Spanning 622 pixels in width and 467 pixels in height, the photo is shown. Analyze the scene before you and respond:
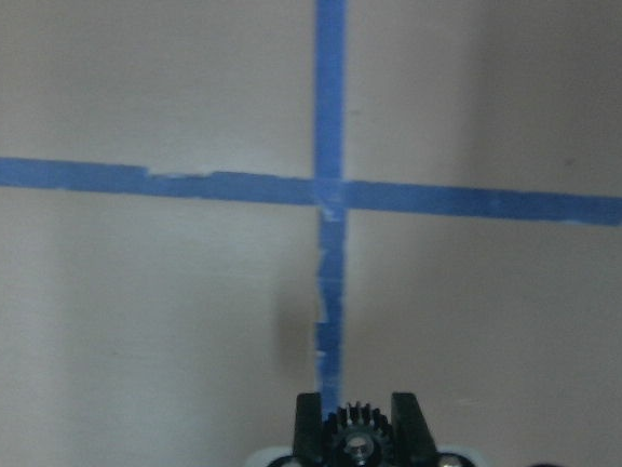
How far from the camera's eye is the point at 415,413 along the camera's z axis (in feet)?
0.46

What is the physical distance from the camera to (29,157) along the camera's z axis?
0.573 ft

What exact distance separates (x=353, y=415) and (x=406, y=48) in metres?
0.12

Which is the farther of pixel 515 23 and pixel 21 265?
pixel 21 265

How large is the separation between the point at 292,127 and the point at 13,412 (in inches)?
5.99

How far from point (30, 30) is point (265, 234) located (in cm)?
10.2

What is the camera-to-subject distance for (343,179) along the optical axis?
0.561 ft

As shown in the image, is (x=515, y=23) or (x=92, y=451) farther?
(x=92, y=451)

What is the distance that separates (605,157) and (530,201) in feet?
0.09

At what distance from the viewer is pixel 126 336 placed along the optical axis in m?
0.18

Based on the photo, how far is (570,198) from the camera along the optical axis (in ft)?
0.55

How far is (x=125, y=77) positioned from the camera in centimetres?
16.8

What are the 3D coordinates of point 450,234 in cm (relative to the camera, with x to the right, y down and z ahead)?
(4.8, 0.0, 17.3)

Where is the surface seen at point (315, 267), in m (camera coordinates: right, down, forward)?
(0.002, 0.012, 0.177)

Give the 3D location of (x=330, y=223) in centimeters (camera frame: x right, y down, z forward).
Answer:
(0.7, -0.4, 17.4)

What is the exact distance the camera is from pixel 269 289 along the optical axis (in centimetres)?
17.9

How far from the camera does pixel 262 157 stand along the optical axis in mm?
171

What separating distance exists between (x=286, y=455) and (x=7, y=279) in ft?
0.42

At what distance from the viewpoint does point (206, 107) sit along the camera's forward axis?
169 mm

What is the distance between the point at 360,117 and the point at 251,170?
0.04m
